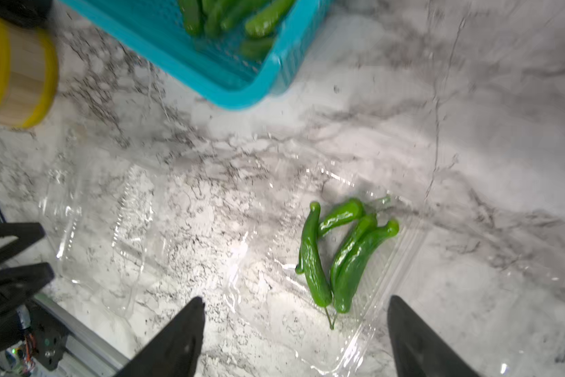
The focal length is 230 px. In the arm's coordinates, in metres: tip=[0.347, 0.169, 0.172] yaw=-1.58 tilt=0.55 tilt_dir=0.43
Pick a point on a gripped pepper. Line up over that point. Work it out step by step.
Gripped pepper: pixel (348, 211)
Spot straight below the gripper: (333, 235)
Gap right in the image: about 0.017 m
Gap up in the image: about 0.027 m
Image right, in the arm's axes = (cos(yaw), sin(yaw)) = (cos(-1.58), sin(-1.58)) = (-0.009, -1.000)
Image up, in the arm's axes = (-sin(yaw), cos(yaw)) = (1.000, -0.009)
Move = gap right * image right + gap up * image up = 0.017 * (-0.009, -1.000) + 0.027 * (1.000, -0.009) = (0.027, -0.017) m
Goal = tip + move = (0.347, 0.169) + (0.027, -0.017) = (0.374, 0.152) m
Distance to move = sqrt(0.027^2 + (-0.017)^2) = 0.032 m
Lined up before the move (within 0.02 m)? 0.032 >= 0.02, so no
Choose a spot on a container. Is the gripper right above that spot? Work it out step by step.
Container: pixel (267, 293)
Spot straight below the gripper: (333, 235)
Gap right in the image: about -0.079 m
Gap up in the image: about -0.070 m
Image right, in the arm's axes = (cos(yaw), sin(yaw)) = (cos(-1.58), sin(-1.58)) = (-0.009, -1.000)
Image up, in the arm's axes = (-sin(yaw), cos(yaw)) = (1.000, -0.009)
Move = gap right * image right + gap up * image up = -0.079 * (-0.009, -1.000) + (-0.070) * (1.000, -0.009) = (-0.069, 0.080) m
Goal = tip + move = (0.347, 0.169) + (-0.069, 0.080) = (0.278, 0.249) m
Distance to move = sqrt((-0.069)^2 + 0.080^2) = 0.106 m
Lined up (within 0.02 m)? 0.106 >= 0.02, so no
